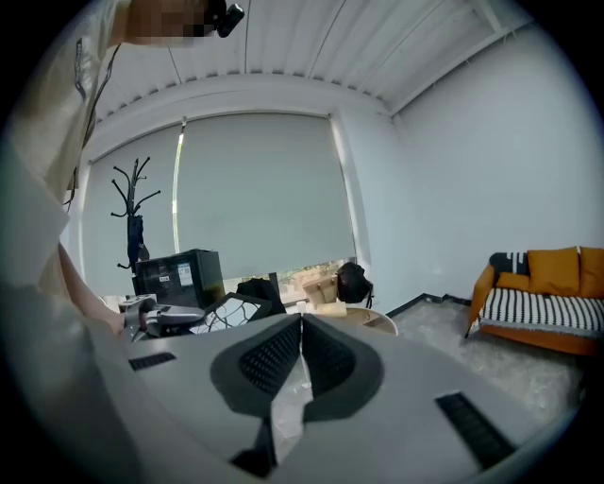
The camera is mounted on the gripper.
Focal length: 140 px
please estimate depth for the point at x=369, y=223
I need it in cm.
roughly 133.0 centimeters
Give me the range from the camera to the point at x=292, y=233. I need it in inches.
roughly 52.4 inches
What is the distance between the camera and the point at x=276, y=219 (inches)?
roughly 51.1 inches
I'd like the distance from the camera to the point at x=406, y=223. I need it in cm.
roughly 150.5 centimeters
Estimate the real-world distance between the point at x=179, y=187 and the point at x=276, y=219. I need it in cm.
roughly 100.4 centimeters
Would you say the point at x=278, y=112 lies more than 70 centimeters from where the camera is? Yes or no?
yes
